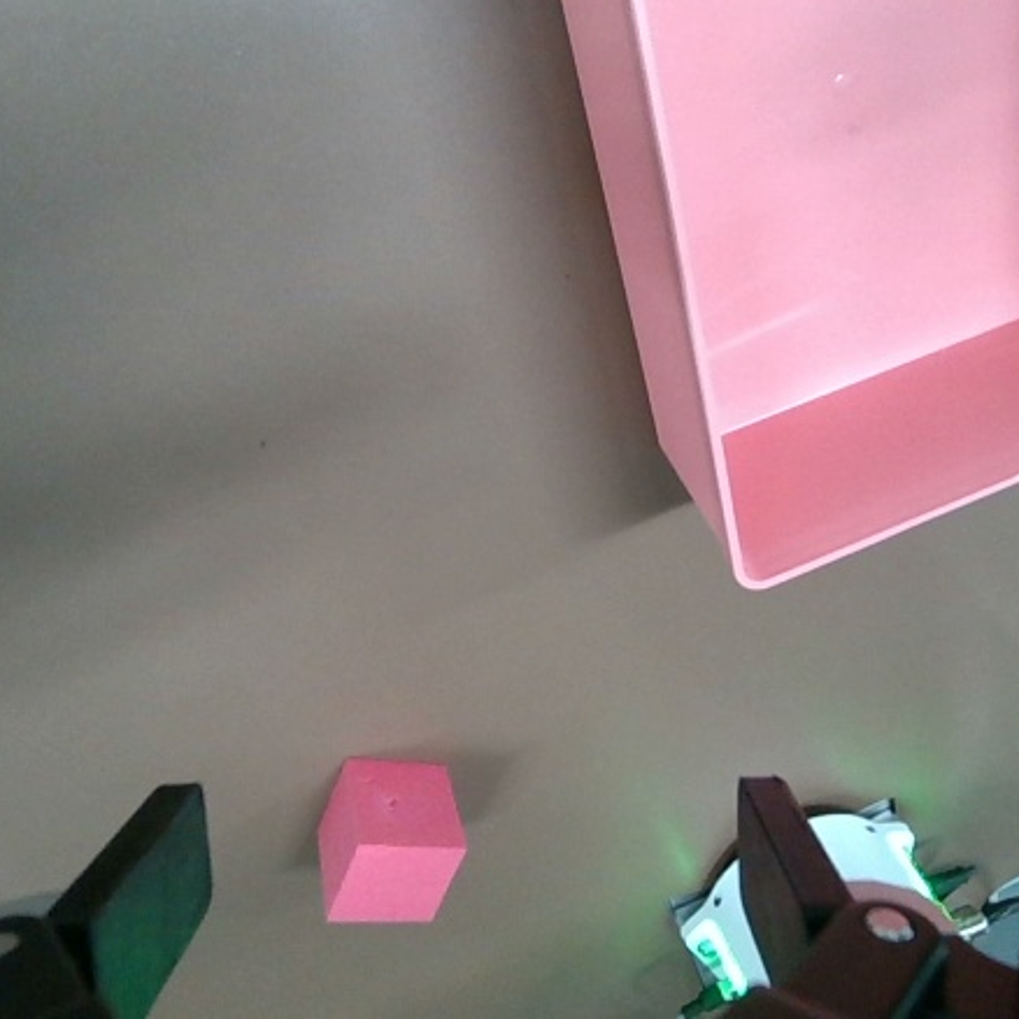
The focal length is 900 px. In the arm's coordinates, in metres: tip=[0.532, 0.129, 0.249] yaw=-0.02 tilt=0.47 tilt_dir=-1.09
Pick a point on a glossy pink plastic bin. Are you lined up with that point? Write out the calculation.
Glossy pink plastic bin: at (934, 152)
Where the gripper would land: (355, 318)
Offset right in the image ≈ 0.267 m
Offset up in the image ≈ 0.051 m
Image right, in the arm's axes = (cos(yaw), sin(yaw)) = (cos(-0.02), sin(-0.02)) = (1.000, -0.020)
Image up, in the arm's axes = (-sin(yaw), cos(yaw)) = (0.020, 1.000)
Move = offset right × image right + offset up × image up = 0.267 × (1.000, -0.020) + 0.051 × (0.020, 1.000) = (0.268, 0.046) m
Goal = tip + move = (0.532, 0.129) + (0.268, 0.046) = (0.800, 0.175) m
Length of the move = √(0.268² + 0.046²) = 0.272 m
Lined up (within 0.02 m)? 0.272 ≥ 0.02, so no
